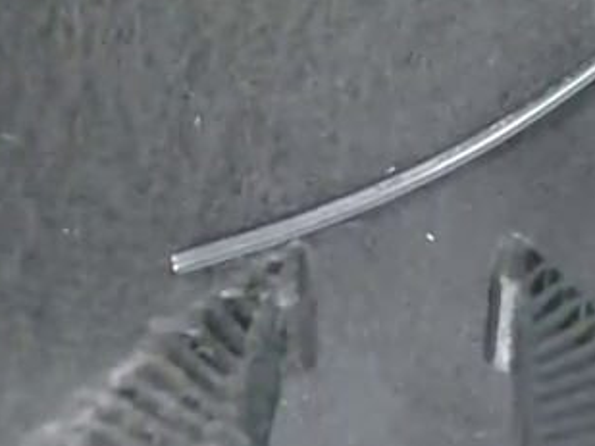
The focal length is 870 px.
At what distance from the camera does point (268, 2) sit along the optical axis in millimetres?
170

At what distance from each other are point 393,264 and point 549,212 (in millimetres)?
34

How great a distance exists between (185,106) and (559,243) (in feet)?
0.269

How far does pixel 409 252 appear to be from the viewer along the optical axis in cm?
18.1

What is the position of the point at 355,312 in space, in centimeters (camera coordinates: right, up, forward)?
(1.2, -1.9, 18.4)

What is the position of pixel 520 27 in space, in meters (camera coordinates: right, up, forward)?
(0.045, 0.039, 0.170)

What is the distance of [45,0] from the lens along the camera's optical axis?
171 mm

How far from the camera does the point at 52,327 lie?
0.185 m

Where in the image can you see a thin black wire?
(439, 164)

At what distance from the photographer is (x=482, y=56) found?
6.75 inches

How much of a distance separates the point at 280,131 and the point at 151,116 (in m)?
0.026

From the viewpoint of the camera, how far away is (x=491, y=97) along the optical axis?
17.3cm

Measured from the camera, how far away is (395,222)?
179 millimetres

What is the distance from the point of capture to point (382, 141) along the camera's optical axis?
0.175 m

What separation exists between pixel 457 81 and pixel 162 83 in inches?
2.31
